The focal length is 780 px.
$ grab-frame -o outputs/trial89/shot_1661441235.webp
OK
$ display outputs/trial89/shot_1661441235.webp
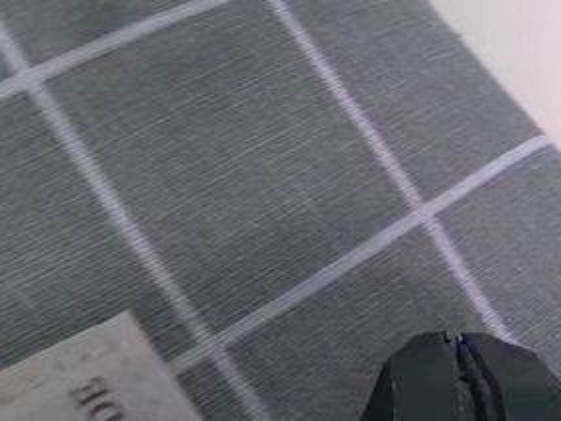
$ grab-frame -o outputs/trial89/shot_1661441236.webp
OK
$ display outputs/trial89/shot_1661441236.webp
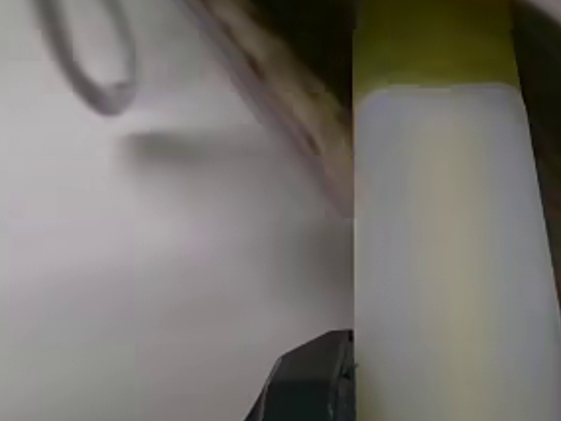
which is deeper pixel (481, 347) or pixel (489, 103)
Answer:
pixel (489, 103)
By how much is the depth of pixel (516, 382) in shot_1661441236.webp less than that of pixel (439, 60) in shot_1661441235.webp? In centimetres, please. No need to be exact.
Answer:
5 cm
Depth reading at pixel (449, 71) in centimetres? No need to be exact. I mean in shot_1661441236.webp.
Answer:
approximately 11 cm
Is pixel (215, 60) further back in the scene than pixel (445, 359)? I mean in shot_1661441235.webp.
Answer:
yes
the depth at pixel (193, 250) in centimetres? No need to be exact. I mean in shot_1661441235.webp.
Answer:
approximately 10 cm
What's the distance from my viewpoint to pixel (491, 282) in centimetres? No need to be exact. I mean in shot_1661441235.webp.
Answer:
approximately 11 cm
